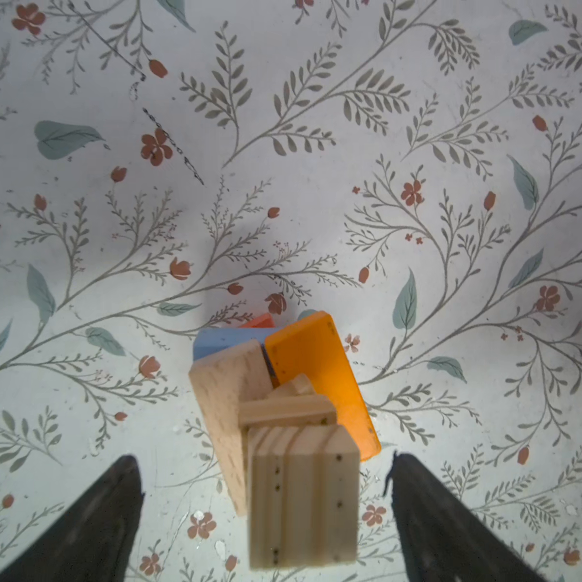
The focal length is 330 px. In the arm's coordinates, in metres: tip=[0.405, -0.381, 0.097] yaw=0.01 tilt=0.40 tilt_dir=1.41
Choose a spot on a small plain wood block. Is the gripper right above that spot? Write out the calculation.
Small plain wood block: pixel (302, 459)
Spot straight below the gripper: (268, 476)
Offset right in the picture ≈ 0.008 m
Offset up in the picture ≈ 0.011 m
Picture right, in the arm's axes = (cos(yaw), sin(yaw)) = (cos(0.01), sin(0.01)) = (1.000, 0.010)
Picture up, in the arm's axes = (-sin(yaw), cos(yaw)) = (-0.010, 1.000)
Move = offset right · picture right + offset up · picture up = 0.008 · (1.000, 0.010) + 0.011 · (-0.010, 1.000) = (0.008, 0.011) m
New position = tip + move = (0.405, -0.381) + (0.008, 0.011) = (0.413, -0.370) m
Distance to move = √(0.008² + 0.011²) = 0.014 m
Lined up (within 0.02 m)? 0.014 < 0.02, so yes
